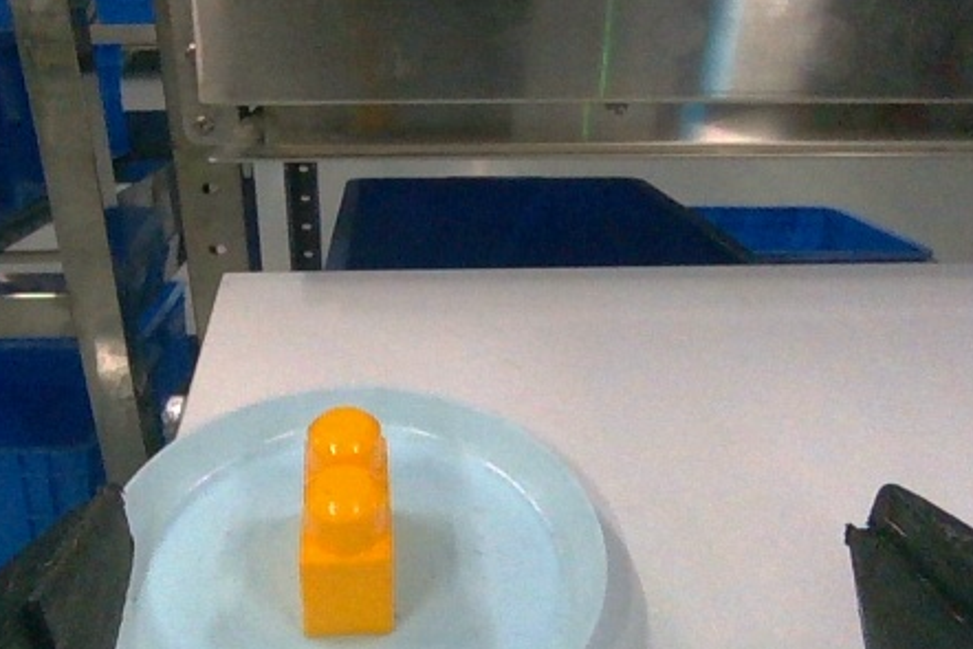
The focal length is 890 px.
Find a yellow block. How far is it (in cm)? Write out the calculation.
Pixel: (344, 542)
Edge pixels: (346, 408), (346, 634)
Size in the image = 634 - 408 = 226 px
Actual size ~ 7.7 cm
Distance from the camera = focal length * actual size / size in the image = 890 * 7.7 / 226 = 30.3 cm
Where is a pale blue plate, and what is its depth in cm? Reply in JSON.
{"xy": [503, 559], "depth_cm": 33.4}
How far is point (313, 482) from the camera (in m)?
0.296
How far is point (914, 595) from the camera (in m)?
0.090
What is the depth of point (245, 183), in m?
0.645
